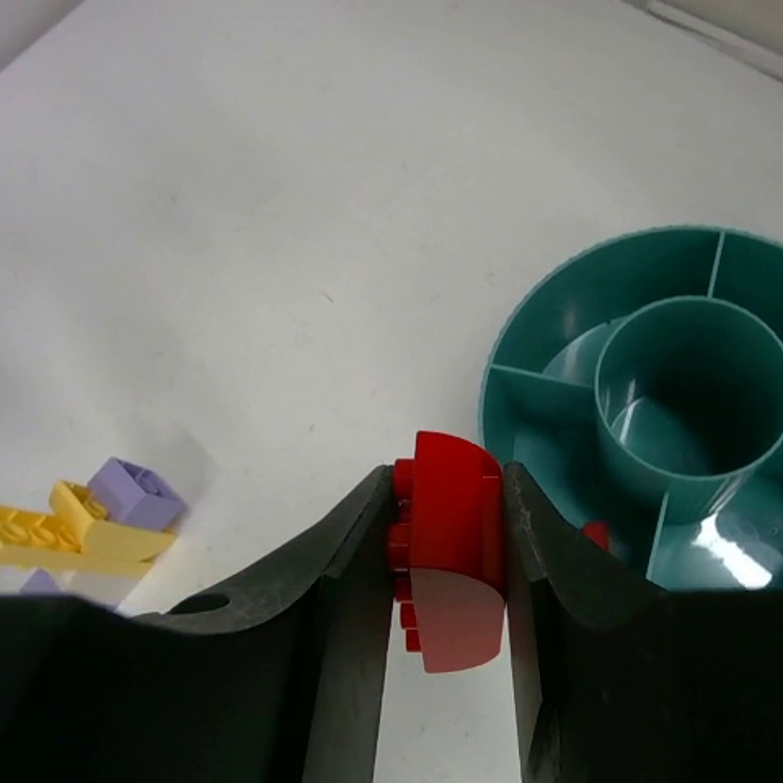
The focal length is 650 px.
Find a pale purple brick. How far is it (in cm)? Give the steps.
Pixel: (136, 498)
Endpoints: (103, 466), (164, 527)
Apparent size = sqrt((164 - 103)**2 + (527 - 466)**2) = 86 px
Actual size ~ 4.4 cm
Distance = focal length * actual size / apparent size = 650 * 4.4 / 86 = 33.3 cm
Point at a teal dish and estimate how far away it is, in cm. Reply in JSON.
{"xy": [702, 395], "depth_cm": 27.5}
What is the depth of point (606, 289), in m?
0.276
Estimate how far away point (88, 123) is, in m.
0.487
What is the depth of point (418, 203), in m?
0.396
